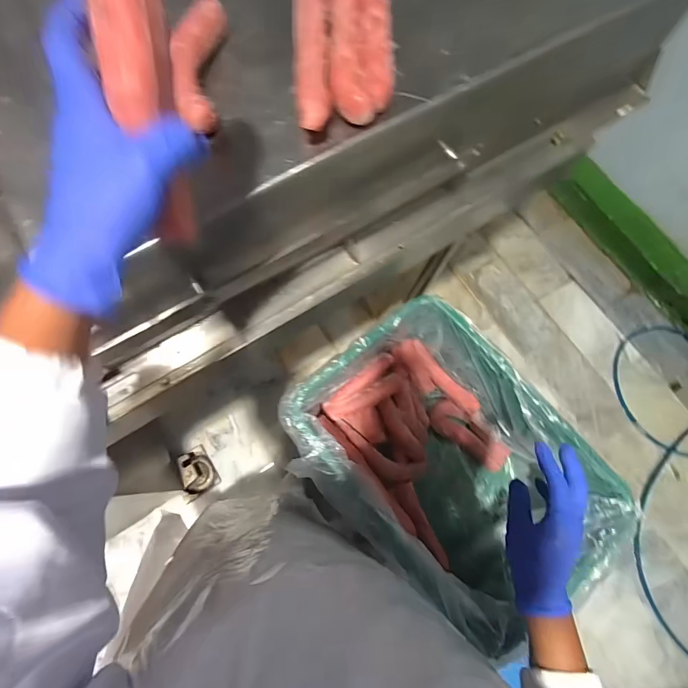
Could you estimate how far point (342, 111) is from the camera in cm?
40.6

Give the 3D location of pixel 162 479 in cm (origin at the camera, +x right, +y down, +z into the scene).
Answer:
(-54.1, 40.4, 111.3)

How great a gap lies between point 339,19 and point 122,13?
32.2cm

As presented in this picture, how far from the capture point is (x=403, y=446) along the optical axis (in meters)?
0.800

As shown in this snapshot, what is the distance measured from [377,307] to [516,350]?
1.872ft

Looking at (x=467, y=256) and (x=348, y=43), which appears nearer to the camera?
(x=348, y=43)

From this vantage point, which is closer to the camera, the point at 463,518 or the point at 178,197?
the point at 178,197

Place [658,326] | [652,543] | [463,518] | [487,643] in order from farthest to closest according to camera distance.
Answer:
1. [658,326]
2. [652,543]
3. [463,518]
4. [487,643]

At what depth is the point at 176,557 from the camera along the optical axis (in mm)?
557

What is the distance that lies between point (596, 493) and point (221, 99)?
0.793 metres

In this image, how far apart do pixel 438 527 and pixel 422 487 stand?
0.086 meters

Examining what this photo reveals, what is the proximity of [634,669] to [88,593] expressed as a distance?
62.80 inches

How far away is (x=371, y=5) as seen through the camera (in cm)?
43.1

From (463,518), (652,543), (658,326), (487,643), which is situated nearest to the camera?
(487,643)

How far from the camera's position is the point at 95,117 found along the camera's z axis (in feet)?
0.696

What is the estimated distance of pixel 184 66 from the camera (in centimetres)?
39.3

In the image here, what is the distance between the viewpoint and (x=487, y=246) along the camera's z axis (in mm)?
1627

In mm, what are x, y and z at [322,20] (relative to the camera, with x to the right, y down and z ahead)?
(-24, -362, 428)

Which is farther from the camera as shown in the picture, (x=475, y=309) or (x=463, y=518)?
(x=475, y=309)

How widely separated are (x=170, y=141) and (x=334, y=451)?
20.21 inches

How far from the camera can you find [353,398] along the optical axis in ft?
2.616

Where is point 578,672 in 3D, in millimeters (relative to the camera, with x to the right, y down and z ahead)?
(219, 308, 353)

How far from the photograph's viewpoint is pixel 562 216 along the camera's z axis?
1.676m
